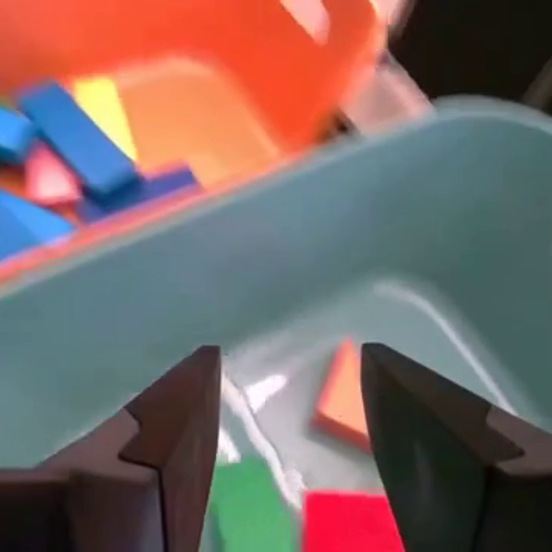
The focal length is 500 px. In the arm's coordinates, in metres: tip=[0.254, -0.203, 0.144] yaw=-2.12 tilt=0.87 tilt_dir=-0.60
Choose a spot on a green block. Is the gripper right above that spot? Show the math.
Green block: at (256, 520)
Where the gripper would land: (252, 464)
Offset right in the picture ≈ 0.002 m
Offset up in the picture ≈ -0.024 m
Picture right, in the arm's axes = (cos(yaw), sin(yaw)) = (cos(-2.12), sin(-2.12)) = (-0.522, -0.853)
Picture up, in the arm's axes = (-sin(yaw), cos(yaw)) = (0.853, -0.522)
Move = offset right × picture right + offset up × picture up = 0.002 × (-0.522, -0.853) + (-0.024) × (0.853, -0.522) = (-0.022, 0.011) m
Goal = tip + move = (0.254, -0.203) + (-0.022, 0.011) = (0.232, -0.192) m
Distance to move = √((-0.022)² + 0.011²) = 0.025 m
Lined up (within 0.02 m)? 0.025 ≥ 0.02, so no
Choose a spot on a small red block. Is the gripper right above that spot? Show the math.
Small red block: at (351, 523)
Where the gripper would land: (252, 464)
Offset right in the picture ≈ 0.043 m
Offset up in the picture ≈ -0.025 m
Picture right, in the arm's axes = (cos(yaw), sin(yaw)) = (cos(-2.12), sin(-2.12)) = (-0.522, -0.853)
Picture up, in the arm's axes = (-sin(yaw), cos(yaw)) = (0.853, -0.522)
Move = offset right × picture right + offset up × picture up = 0.043 × (-0.522, -0.853) + (-0.025) × (0.853, -0.522) = (-0.044, -0.024) m
Goal = tip + move = (0.254, -0.203) + (-0.044, -0.024) = (0.210, -0.227) m
Distance to move = √((-0.044)² + (-0.024)²) = 0.050 m
Lined up (within 0.02 m)? 0.050 ≥ 0.02, so no
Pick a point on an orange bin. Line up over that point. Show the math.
Orange bin: at (235, 83)
Where the gripper would land: (252, 464)
Offset right in the picture ≈ -0.011 m
Offset up in the picture ≈ 0.248 m
Picture right, in the arm's axes = (cos(yaw), sin(yaw)) = (cos(-2.12), sin(-2.12)) = (-0.522, -0.853)
Picture up, in the arm's axes = (-sin(yaw), cos(yaw)) = (0.853, -0.522)
Move = offset right × picture right + offset up × picture up = -0.011 × (-0.522, -0.853) + 0.248 × (0.853, -0.522) = (0.217, -0.120) m
Goal = tip + move = (0.254, -0.203) + (0.217, -0.120) = (0.471, -0.323) m
Distance to move = √(0.217² + (-0.120)²) = 0.248 m
Lined up to begin with (within 0.02 m)? 0.248 ≥ 0.02, so no
